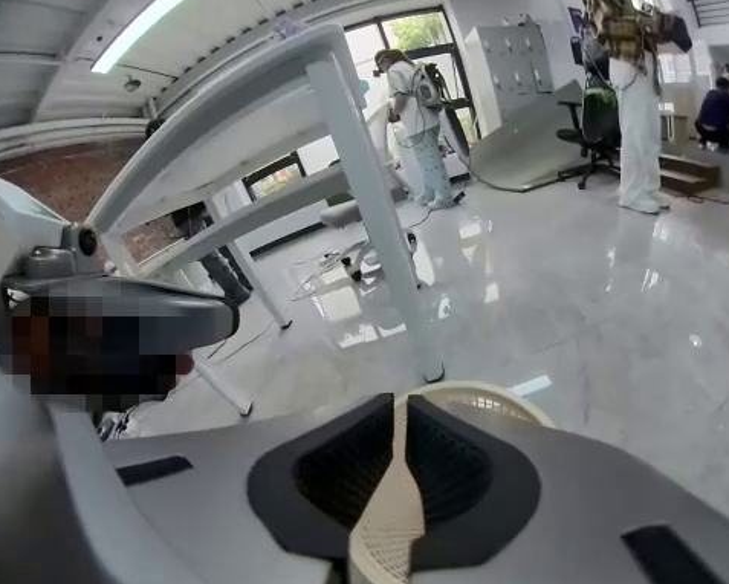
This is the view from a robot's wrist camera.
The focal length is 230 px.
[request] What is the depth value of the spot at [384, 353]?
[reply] It's about 31.8 inches away.
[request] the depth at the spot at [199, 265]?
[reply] Around 111.8 inches.
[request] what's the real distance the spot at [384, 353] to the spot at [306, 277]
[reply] That's roughly 45.1 inches.
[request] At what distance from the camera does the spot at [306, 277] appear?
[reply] Roughly 70.0 inches from the viewpoint.
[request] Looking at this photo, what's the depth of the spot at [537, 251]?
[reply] Roughly 35.8 inches from the viewpoint.
